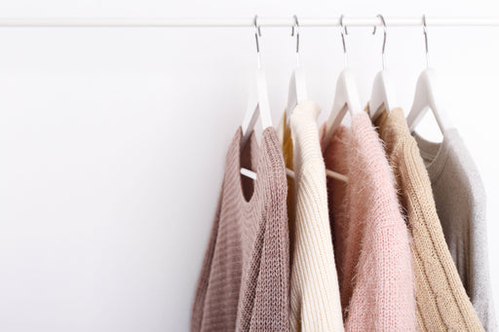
The pink fuzzy sweater at pixel (369, 234) or the white hanger at pixel (256, 101): which one is farther away from the camera?
The white hanger
Figure out whether the knit sweater at pixel (426, 237) or the hanger hook at pixel (384, 37) is nearer the camera.
The knit sweater
In the real world, how long is the hanger hook at pixel (384, 37)?
89 millimeters
